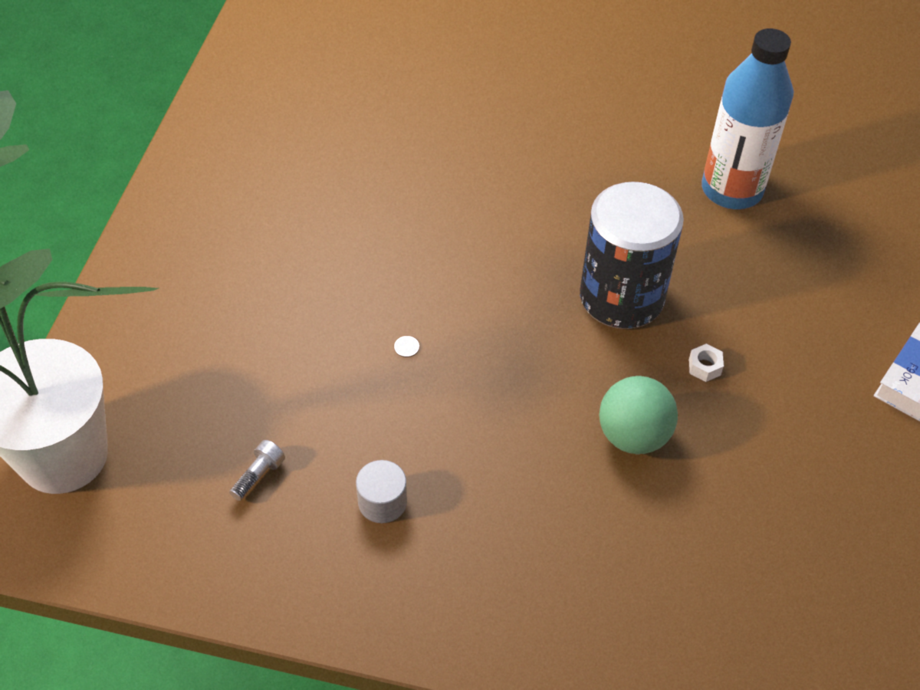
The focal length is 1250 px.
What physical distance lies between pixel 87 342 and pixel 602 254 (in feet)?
1.43

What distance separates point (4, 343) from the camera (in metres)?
2.21

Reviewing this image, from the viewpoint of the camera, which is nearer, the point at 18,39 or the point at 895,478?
the point at 895,478

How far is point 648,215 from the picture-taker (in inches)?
39.50

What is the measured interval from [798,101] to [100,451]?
74.7 centimetres

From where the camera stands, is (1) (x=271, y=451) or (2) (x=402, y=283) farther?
(2) (x=402, y=283)

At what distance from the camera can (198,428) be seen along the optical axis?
100.8 centimetres

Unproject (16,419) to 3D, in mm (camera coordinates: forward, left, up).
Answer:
(906, 320, -54)

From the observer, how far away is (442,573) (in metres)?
0.94

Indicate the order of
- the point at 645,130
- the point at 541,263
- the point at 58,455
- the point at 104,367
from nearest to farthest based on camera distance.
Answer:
the point at 58,455
the point at 104,367
the point at 541,263
the point at 645,130

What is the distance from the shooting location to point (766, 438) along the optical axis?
1009 millimetres

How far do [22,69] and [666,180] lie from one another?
1873 mm

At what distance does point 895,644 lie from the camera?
2.976 feet

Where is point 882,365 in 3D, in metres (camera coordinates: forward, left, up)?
(1.054, -0.355, -0.017)

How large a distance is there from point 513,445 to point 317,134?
39.3 centimetres

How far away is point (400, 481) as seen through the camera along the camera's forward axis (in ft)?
3.10

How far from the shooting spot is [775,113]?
106.4 centimetres

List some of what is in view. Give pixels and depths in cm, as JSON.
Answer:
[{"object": "bolt", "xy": [262, 462], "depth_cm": 97.0}, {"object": "bottle", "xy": [750, 124], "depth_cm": 107.3}]
